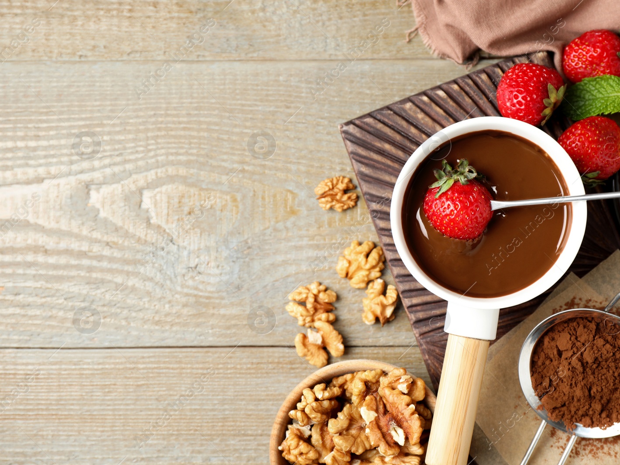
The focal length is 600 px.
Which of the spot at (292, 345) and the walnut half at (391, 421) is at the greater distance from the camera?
Looks like the spot at (292, 345).
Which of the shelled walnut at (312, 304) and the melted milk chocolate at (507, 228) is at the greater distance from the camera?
Looks like the shelled walnut.
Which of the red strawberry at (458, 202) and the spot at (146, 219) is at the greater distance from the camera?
Looks like the spot at (146, 219).
